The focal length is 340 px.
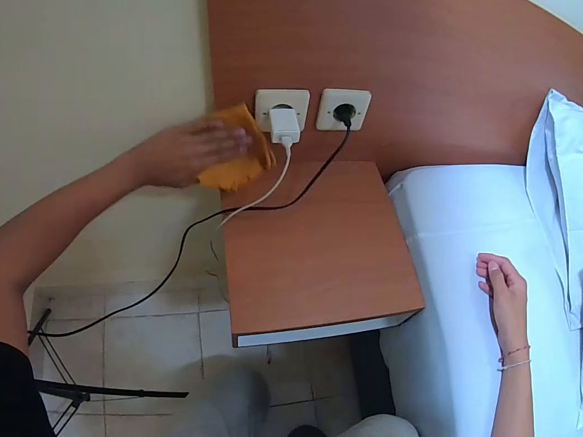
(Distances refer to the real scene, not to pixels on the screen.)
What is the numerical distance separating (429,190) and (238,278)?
1.252 ft

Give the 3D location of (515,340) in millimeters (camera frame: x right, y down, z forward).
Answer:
(345, 169, 406)

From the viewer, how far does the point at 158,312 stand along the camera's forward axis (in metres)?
0.92

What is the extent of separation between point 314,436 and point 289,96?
2.609 ft

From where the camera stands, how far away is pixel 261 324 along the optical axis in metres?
0.45

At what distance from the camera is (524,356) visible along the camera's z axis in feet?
1.29

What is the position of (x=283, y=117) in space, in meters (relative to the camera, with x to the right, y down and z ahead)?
(-0.008, -0.145, 0.473)

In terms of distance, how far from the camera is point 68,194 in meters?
0.37

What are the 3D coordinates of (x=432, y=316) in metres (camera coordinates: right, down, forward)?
(0.219, 0.143, 0.474)

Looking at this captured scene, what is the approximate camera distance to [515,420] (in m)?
0.36

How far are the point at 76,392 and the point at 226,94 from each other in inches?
31.16

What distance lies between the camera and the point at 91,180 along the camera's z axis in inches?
15.80

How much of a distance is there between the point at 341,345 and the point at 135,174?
0.64 m

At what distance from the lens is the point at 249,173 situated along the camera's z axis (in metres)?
0.57

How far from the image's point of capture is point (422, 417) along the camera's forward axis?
0.43m

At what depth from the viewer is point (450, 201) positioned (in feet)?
1.95

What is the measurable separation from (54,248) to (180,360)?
0.64 m
